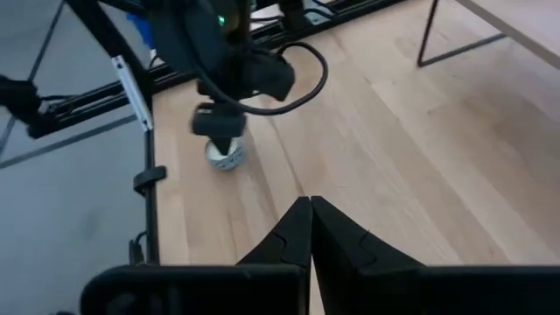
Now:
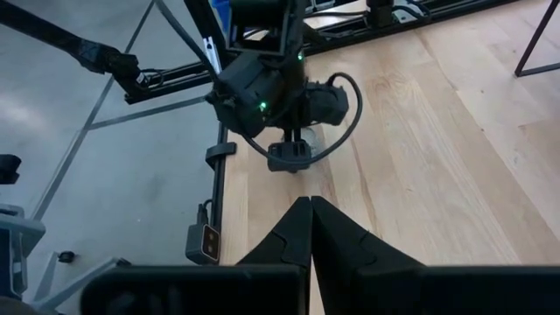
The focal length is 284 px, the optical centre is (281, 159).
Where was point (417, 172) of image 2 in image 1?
[347, 168]
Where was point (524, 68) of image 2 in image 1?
[423, 59]
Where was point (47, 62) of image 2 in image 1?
out of view
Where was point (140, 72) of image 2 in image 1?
[41, 100]
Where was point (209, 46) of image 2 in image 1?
[120, 66]
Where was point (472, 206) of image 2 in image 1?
[398, 192]
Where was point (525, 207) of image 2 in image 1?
[441, 186]
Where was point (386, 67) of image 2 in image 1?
[306, 69]
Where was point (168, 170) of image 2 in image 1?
[103, 200]
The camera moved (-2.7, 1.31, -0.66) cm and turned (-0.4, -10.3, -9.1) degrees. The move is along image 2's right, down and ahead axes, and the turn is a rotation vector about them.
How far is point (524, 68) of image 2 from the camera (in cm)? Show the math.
Same point in image 1: (423, 59)
Lens distortion: small
Without the rotation = (423, 59) rotated by (0.4, 10.3, 9.1) degrees = (511, 75)
Shift in x = 511 - 524 = -13 px
Pixels from centre = 511 - 281 = 230 px
Depth = (focal length * move right - pixels from centre * move ahead) / shift = (284 * (-2.7) - 230 * (-0.66)) / (-13) = (-766.8 - (-151.8)) / (-13) = -615 / (-13) = 47.3 cm
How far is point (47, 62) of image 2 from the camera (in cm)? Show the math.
Same point in image 1: out of view, so can't triangulate
Depth by eye ~ 326.3 cm
